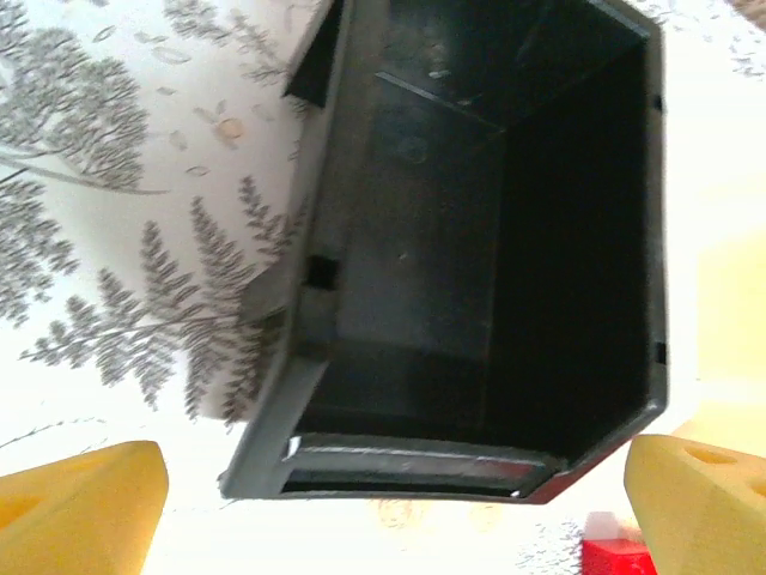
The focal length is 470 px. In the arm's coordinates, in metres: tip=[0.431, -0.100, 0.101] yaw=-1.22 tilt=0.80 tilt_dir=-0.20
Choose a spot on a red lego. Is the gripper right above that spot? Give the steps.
Red lego: at (615, 556)
Where the gripper would land: (338, 443)
Error right in the picture ≈ 0.146 m
Error up in the picture ≈ -0.062 m
Picture right, in the arm's axes = (cos(yaw), sin(yaw)) = (cos(-1.22), sin(-1.22)) = (0.344, -0.939)
Picture up, in the arm's axes = (-sin(yaw), cos(yaw)) = (0.939, 0.344)
Move = error right * picture right + error up * picture up = 0.146 * (0.344, -0.939) + (-0.062) * (0.939, 0.344) = (-0.008, -0.158) m
New position = tip + move = (0.431, -0.100) + (-0.008, -0.158) = (0.423, -0.258) m
Length of the move = sqrt((-0.008)^2 + (-0.158)^2) = 0.158 m
Lined up (within 0.02 m)? 0.158 >= 0.02, so no
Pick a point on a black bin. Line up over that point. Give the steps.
Black bin: at (474, 353)
Where the gripper would land: (338, 443)
Error right in the picture ≈ 0.081 m
Error up in the picture ≈ 0.028 m
Picture right, in the arm's axes = (cos(yaw), sin(yaw)) = (cos(-1.22), sin(-1.22)) = (0.344, -0.939)
Picture up, in the arm's axes = (-sin(yaw), cos(yaw)) = (0.939, 0.344)
Move = error right * picture right + error up * picture up = 0.081 * (0.344, -0.939) + 0.028 * (0.939, 0.344) = (0.054, -0.066) m
New position = tip + move = (0.431, -0.100) + (0.054, -0.066) = (0.485, -0.166) m
Length of the move = sqrt(0.054^2 + (-0.066)^2) = 0.085 m
Lined up to begin with (within 0.02 m)? 0.085 >= 0.02, so no
